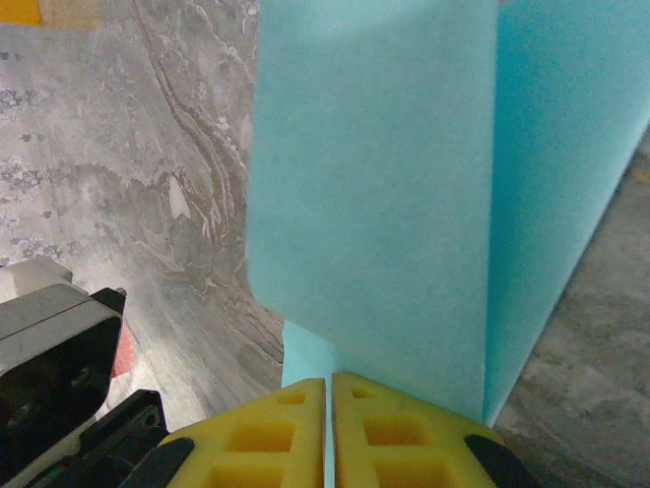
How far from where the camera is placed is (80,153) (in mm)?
312

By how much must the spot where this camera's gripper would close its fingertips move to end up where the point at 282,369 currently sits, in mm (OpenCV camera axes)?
(-15, 3, 29)

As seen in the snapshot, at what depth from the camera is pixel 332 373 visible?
0.297 ft

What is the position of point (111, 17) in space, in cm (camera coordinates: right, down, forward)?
(-9.6, -10.1, 17.6)

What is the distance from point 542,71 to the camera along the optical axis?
48 millimetres

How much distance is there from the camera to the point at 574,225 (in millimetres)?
49

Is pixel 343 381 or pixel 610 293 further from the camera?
pixel 343 381

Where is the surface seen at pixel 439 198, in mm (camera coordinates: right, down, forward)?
(18, -7, 63)

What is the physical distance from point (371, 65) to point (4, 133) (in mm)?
698

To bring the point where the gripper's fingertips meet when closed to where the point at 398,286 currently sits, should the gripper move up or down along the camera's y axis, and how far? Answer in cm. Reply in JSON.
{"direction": "up", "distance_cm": 2.8}

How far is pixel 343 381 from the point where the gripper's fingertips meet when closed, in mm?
10

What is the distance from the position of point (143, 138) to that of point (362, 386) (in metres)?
0.15

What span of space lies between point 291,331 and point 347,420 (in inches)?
1.72

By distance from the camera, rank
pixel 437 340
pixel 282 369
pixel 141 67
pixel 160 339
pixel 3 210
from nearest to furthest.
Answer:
pixel 437 340, pixel 282 369, pixel 141 67, pixel 160 339, pixel 3 210

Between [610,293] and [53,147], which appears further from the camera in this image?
[53,147]

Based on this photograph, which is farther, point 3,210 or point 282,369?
point 3,210

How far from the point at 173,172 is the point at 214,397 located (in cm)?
10.3

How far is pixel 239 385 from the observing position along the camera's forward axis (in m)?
0.15

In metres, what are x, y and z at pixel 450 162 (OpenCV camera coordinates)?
(0.019, -0.012, 0.060)

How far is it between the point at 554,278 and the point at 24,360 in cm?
11.7

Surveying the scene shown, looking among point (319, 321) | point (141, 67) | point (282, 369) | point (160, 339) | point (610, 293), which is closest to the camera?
point (610, 293)

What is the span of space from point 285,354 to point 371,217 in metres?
0.06

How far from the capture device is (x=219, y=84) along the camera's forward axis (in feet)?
0.37

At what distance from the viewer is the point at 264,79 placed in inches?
3.72

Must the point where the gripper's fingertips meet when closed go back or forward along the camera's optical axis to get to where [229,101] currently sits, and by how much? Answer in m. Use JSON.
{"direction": "forward", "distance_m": 0.017}

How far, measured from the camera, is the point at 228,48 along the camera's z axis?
105mm

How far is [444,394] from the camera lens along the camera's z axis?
0.07 metres
